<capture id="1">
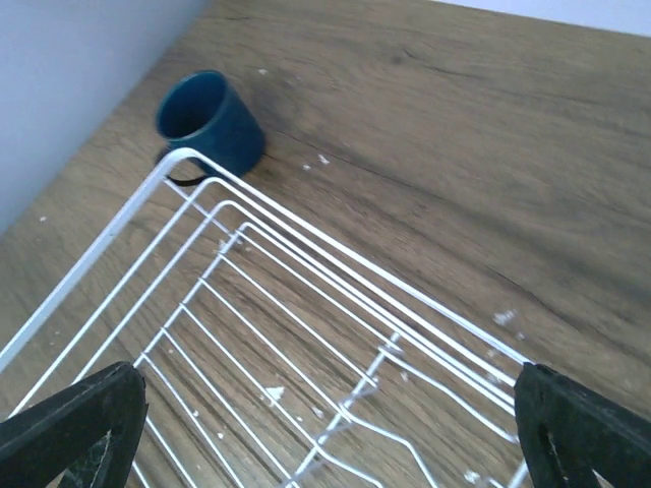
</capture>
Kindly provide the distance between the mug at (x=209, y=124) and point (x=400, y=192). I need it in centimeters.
19.3
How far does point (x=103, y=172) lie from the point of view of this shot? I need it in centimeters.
54.7
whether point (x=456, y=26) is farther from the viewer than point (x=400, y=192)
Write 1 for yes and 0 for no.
1
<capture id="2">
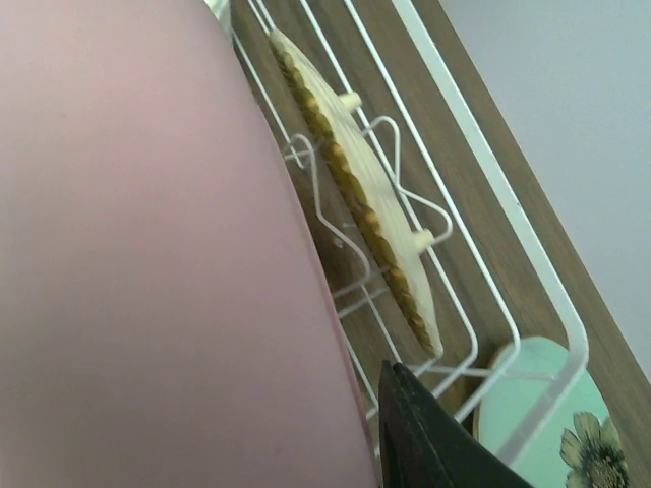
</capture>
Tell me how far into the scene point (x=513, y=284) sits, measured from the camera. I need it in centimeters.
39.9
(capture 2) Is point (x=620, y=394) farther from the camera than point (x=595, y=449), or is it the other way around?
point (x=620, y=394)
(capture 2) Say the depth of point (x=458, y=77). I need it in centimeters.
47.2
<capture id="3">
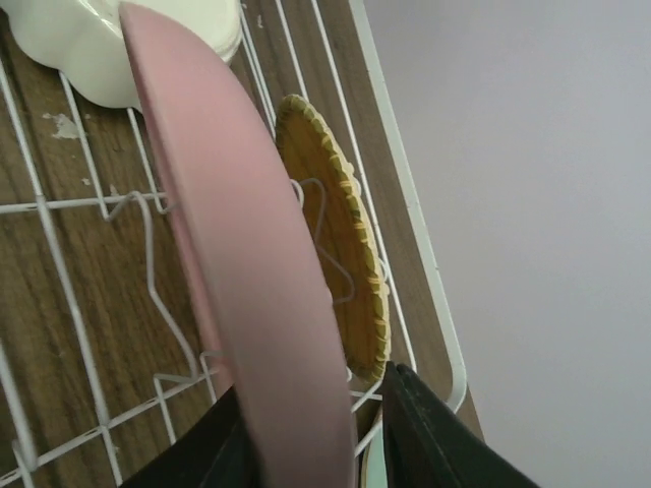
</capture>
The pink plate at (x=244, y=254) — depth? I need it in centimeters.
7.4
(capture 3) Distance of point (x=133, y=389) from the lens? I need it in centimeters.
21.9
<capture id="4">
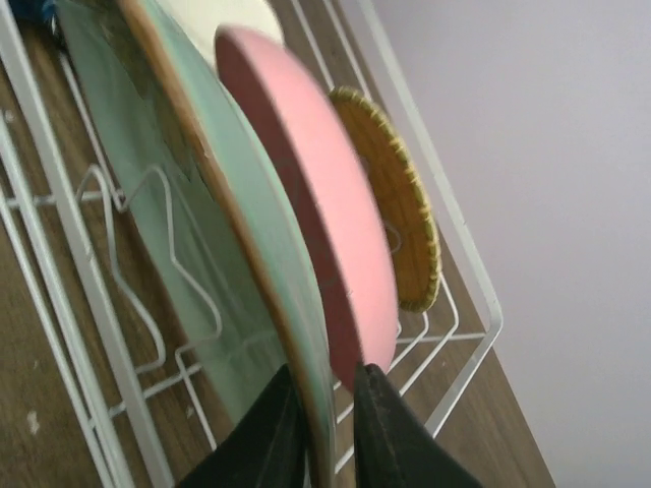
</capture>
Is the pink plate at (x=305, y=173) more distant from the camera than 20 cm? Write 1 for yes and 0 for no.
0
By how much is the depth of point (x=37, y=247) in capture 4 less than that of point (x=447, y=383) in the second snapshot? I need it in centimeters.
10.1
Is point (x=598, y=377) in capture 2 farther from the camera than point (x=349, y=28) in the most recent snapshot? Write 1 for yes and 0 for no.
0
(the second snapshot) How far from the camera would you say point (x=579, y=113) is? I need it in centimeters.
44.1
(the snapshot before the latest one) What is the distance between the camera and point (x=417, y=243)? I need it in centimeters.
55.9
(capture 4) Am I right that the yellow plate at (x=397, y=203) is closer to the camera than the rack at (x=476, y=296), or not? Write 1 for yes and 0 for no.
1
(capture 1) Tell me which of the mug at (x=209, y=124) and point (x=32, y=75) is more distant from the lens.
point (x=32, y=75)
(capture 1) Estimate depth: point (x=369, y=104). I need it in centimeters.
42.8
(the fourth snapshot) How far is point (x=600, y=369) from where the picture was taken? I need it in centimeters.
54.1
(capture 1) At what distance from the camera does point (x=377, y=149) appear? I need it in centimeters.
40.0
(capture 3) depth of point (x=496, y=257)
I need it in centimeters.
53.9
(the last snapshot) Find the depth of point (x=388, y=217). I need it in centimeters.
25.1
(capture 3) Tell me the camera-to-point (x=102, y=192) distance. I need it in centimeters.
22.9
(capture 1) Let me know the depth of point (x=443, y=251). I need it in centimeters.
33.4
